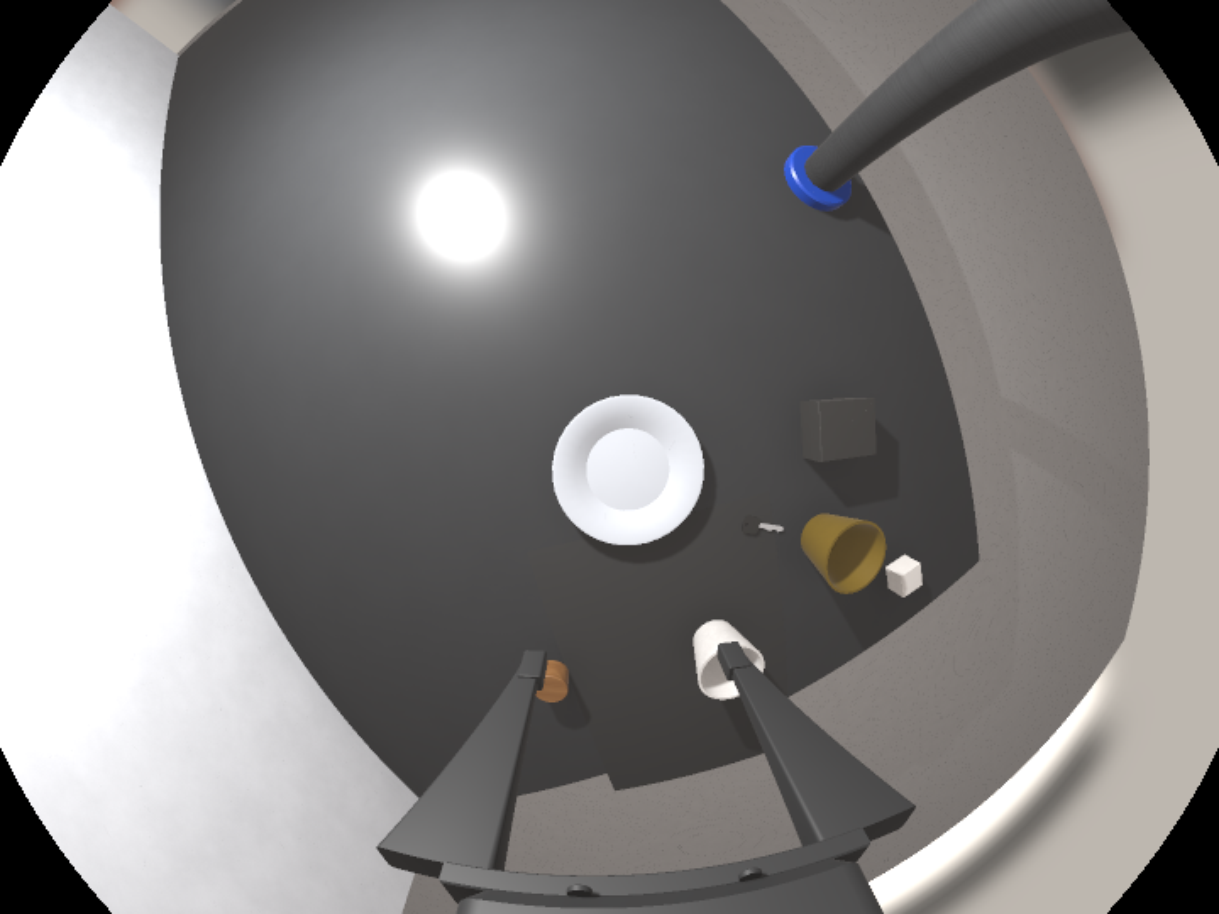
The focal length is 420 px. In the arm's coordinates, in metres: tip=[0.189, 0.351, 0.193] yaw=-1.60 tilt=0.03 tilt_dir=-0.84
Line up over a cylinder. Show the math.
Cylinder: pixel (554, 682)
Going straight down, the gripper lands at: (607, 497)
Error right in the image ≈ -0.067 m
Error up in the image ≈ -0.212 m
Image right, in the arm's axes = (cos(yaw), sin(yaw)) = (cos(-1.60), sin(-1.60)) = (-0.029, -1.000)
Image up, in the arm's axes = (-sin(yaw), cos(yaw)) = (1.000, -0.029)
Move = error right × image right + error up × image up = -0.067 × (-0.029, -1.000) + (-0.212) × (1.000, -0.029) = (-0.210, 0.073) m
New position = tip + move = (0.189, 0.351) + (-0.210, 0.073) = (-0.021, 0.424) m
Length of the move = √((-0.210)² + 0.073²) = 0.222 m
Already lined up (within 0.02 m)? 0.222 ≥ 0.02, so no
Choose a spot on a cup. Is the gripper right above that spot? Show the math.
Cup: pixel (713, 672)
Going straight down, the gripper lands at: (607, 497)
Error right in the image ≈ 0.118 m
Error up in the image ≈ -0.211 m
Image right, in the arm's axes = (cos(yaw), sin(yaw)) = (cos(-1.60), sin(-1.60)) = (-0.029, -1.000)
Image up, in the arm's axes = (-sin(yaw), cos(yaw)) = (1.000, -0.029)
Move = error right × image right + error up × image up = 0.118 × (-0.029, -1.000) + (-0.211) × (1.000, -0.029) = (-0.214, -0.112) m
New position = tip + move = (0.189, 0.351) + (-0.214, -0.112) = (-0.025, 0.239) m
Length of the move = √((-0.214)² + (-0.112)²) = 0.242 m
Lined up (within 0.02 m)? 0.242 ≥ 0.02, so no
